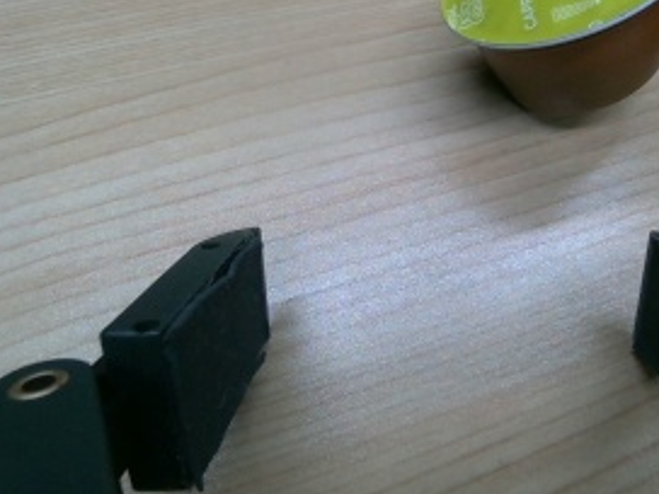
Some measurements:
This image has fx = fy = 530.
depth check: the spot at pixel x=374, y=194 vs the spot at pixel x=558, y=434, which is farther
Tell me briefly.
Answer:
Looks like the spot at pixel x=374, y=194.
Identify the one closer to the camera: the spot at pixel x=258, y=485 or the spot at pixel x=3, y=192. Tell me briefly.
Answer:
the spot at pixel x=258, y=485
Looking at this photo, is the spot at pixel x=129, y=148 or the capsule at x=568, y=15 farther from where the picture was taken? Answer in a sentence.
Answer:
I think the spot at pixel x=129, y=148.
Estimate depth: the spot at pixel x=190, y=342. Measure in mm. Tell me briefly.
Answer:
70 millimeters or so.
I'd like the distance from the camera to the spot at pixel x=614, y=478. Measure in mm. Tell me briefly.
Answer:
Around 89 millimeters.
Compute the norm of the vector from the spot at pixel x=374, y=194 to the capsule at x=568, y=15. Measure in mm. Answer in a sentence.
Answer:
They're about 55 millimeters apart.
